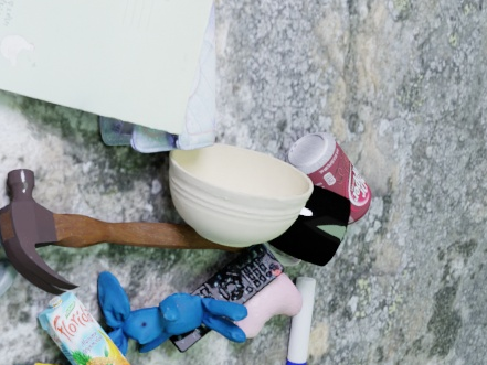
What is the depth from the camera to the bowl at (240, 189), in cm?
104.7
